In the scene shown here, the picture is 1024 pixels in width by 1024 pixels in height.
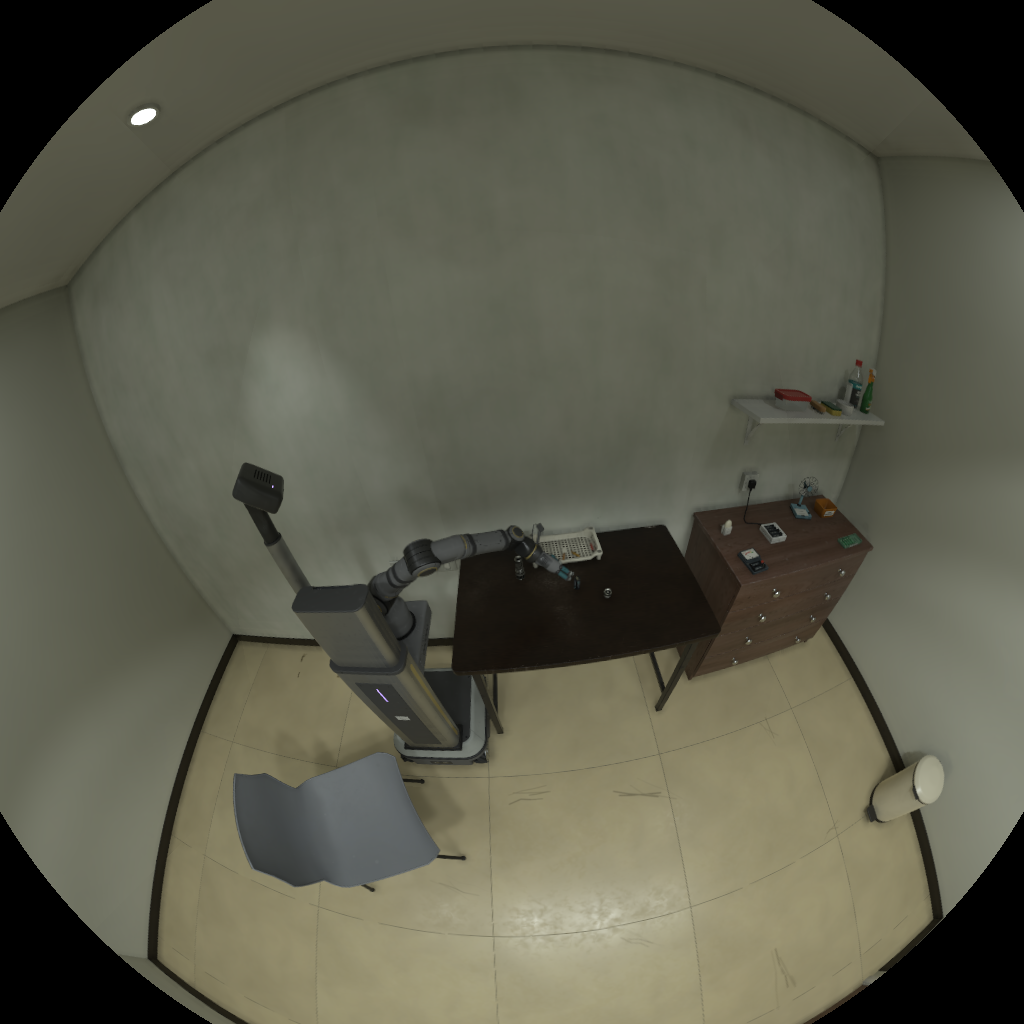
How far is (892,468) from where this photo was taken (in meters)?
1.04

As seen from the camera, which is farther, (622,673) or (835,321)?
(622,673)

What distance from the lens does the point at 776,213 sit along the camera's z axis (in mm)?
716

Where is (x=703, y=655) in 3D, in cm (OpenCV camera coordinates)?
(91.1, 68.3, 144.0)

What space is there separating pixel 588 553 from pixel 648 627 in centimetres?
41.8

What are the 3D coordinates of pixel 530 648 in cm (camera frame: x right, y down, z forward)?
(5.9, 43.9, 109.2)

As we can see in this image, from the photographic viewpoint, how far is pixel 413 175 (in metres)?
0.71

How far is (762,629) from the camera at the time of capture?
4.388ft

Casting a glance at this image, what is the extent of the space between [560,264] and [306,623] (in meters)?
1.24

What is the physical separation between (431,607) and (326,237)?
1698 millimetres

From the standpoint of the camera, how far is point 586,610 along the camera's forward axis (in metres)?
1.19

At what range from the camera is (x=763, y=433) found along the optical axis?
1.26 metres

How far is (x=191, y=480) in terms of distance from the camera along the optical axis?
125.8cm

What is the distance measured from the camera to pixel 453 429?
48.41 inches

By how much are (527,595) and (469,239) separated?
1.22 metres

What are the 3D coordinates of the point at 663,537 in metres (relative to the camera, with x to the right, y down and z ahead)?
(0.651, 0.110, 1.441)

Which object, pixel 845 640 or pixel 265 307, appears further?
pixel 845 640

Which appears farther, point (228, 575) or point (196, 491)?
point (228, 575)

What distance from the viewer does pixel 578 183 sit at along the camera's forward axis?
747mm

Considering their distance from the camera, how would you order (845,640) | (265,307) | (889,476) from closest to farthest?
(265,307) < (889,476) < (845,640)

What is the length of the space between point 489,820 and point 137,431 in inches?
99.12

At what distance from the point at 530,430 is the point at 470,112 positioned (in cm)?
114.7

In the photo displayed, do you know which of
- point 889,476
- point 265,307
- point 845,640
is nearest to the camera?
point 265,307
